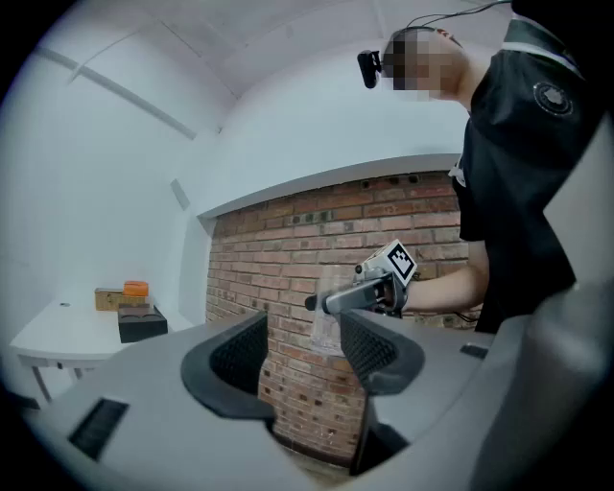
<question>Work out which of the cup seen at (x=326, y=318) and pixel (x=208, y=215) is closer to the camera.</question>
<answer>cup seen at (x=326, y=318)</answer>
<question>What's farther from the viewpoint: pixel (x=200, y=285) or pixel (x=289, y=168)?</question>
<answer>pixel (x=200, y=285)</answer>
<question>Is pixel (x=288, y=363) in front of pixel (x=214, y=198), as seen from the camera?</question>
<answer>yep</answer>
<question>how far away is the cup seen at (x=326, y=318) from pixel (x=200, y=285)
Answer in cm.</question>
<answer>105.0</answer>
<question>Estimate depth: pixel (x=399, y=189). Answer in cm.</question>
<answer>47.9</answer>
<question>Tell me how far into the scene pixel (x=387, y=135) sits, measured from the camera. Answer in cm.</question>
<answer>39.0</answer>
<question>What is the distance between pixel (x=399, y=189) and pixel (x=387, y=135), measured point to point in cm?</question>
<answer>20.2</answer>
